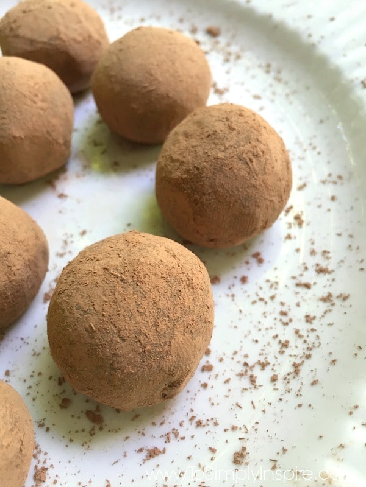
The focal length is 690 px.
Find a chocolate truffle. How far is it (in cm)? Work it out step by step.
Pixel: (131, 319)
Endpoints: (96, 399), (166, 238)
Apparent size = sqrt((166 - 96)**2 + (399 - 238)**2) = 176 px
Physical size ~ 2.9 cm
Depth = focal length * physical size / apparent size = 690 * 2.9 / 176 = 11.4 cm
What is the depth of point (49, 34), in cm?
15.0
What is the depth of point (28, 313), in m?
0.135
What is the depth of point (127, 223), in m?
0.147
